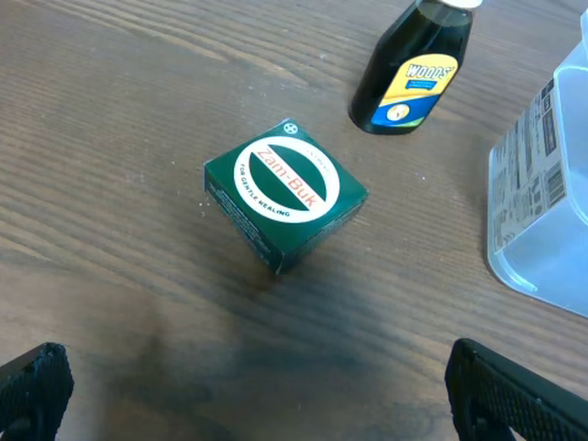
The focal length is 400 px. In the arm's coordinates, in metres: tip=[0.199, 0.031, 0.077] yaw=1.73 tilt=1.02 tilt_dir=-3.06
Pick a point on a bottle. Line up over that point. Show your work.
Bottle: pixel (415, 61)
Where the gripper would land: (217, 409)
Gap right in the image ≈ 0.097 m
Gap up in the image ≈ 0.172 m
Image right, in the arm's axes = (cos(yaw), sin(yaw)) = (cos(1.73), sin(1.73)) = (-0.159, 0.987)
Image up, in the arm's axes = (-sin(yaw), cos(yaw)) = (-0.987, -0.159)
Move = gap right × image right + gap up × image up = 0.097 × (-0.159, 0.987) + 0.172 × (-0.987, -0.159) = (-0.185, 0.068) m
Goal = tip + move = (0.199, 0.031) + (-0.185, 0.068) = (0.014, 0.099) m
Length of the move = √((-0.185)² + 0.068²) = 0.197 m
Lined up already (within 0.02 m)? 0.197 ≥ 0.02, so no
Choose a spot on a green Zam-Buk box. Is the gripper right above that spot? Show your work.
Green Zam-Buk box: pixel (283, 189)
Where the gripper would land: (217, 409)
Gap right in the image ≈ 0.026 m
Gap up in the image ≈ 0.101 m
Image right, in the arm's axes = (cos(yaw), sin(yaw)) = (cos(1.73), sin(1.73)) = (-0.159, 0.987)
Image up, in the arm's axes = (-sin(yaw), cos(yaw)) = (-0.987, -0.159)
Move = gap right × image right + gap up × image up = 0.026 × (-0.159, 0.987) + 0.101 × (-0.987, -0.159) = (-0.104, 0.010) m
Goal = tip + move = (0.199, 0.031) + (-0.104, 0.010) = (0.095, 0.041) m
Length of the move = √((-0.104)² + 0.010²) = 0.104 m
Lined up (within 0.02 m)? 0.104 ≥ 0.02, so no
